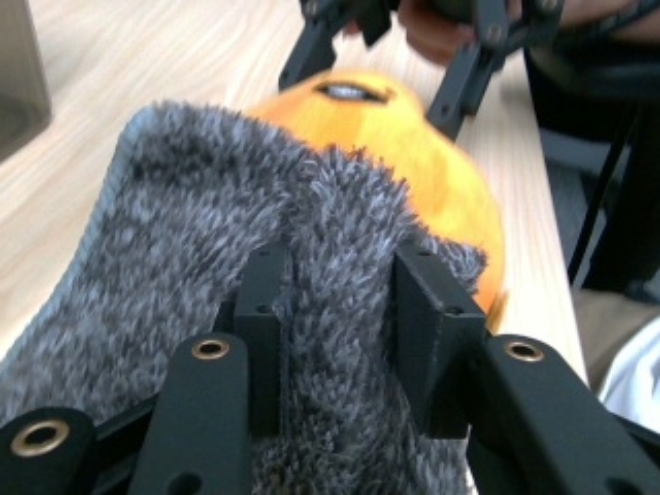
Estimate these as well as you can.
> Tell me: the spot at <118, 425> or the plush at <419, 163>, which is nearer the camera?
spot at <118, 425>
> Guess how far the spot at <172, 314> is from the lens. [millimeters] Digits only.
105
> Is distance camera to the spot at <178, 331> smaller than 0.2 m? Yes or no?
Yes
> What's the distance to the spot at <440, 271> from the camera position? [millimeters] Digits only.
91
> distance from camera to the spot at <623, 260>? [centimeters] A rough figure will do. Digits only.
47
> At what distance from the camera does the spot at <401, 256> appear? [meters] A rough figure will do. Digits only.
0.10
